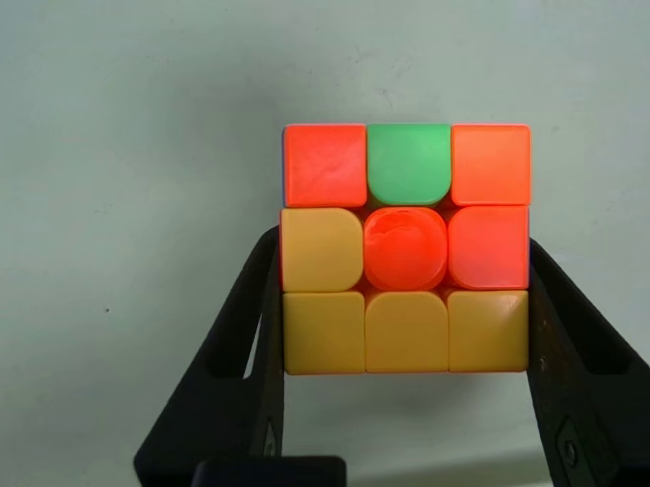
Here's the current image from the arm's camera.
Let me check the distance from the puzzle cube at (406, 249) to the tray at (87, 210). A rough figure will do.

~14 cm

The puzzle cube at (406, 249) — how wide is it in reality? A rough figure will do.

~2 cm

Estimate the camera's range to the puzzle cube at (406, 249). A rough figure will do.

~11 cm

